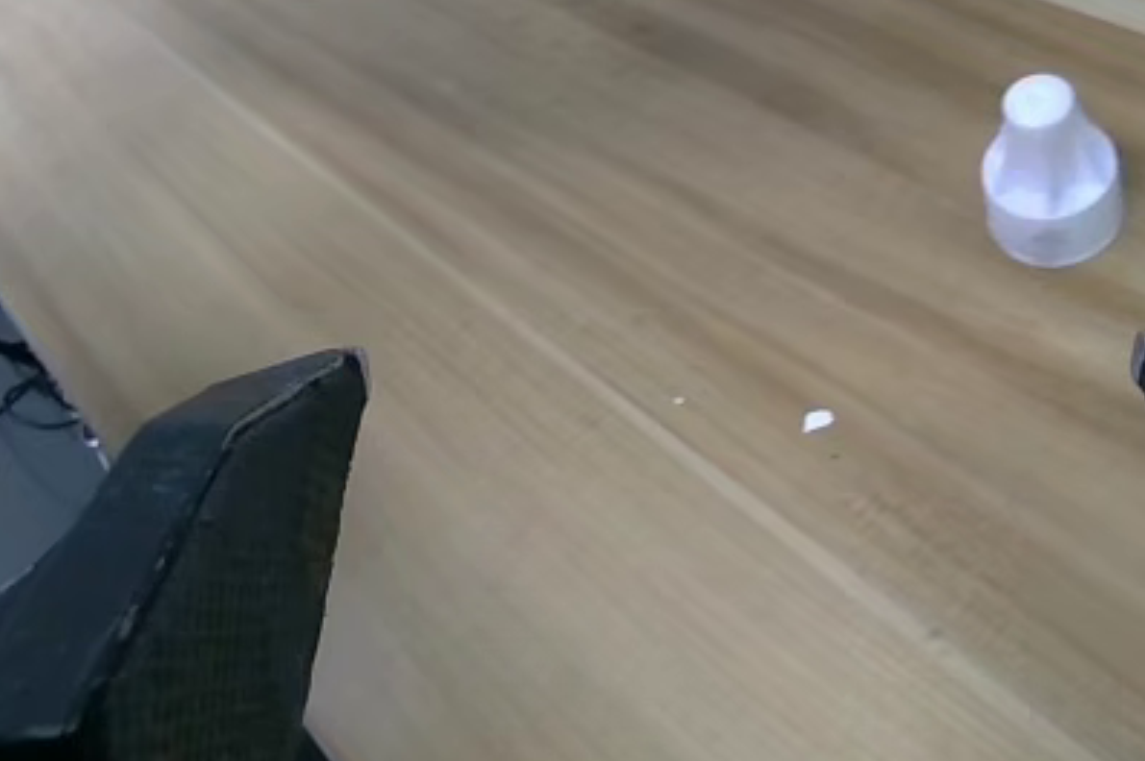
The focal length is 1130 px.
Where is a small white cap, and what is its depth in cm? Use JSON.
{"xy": [1048, 168], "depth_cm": 21.9}
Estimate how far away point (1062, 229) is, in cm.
22.7
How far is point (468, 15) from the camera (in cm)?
35.2
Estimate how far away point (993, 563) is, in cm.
21.2
